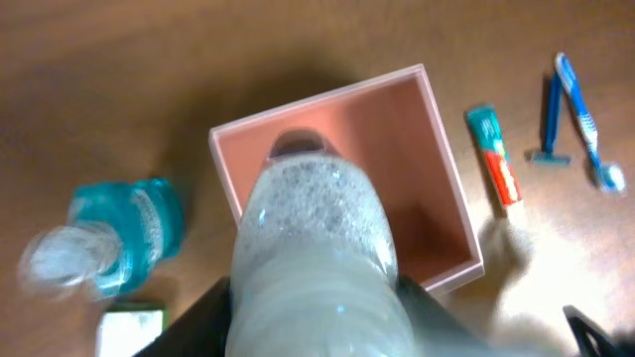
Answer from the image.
To grasp the teal bottle at column 100, row 253, the jaws have to slide left.
Only counting the approach direction, the teal bottle at column 100, row 253 is forward of the fingertip plane by 8 cm.
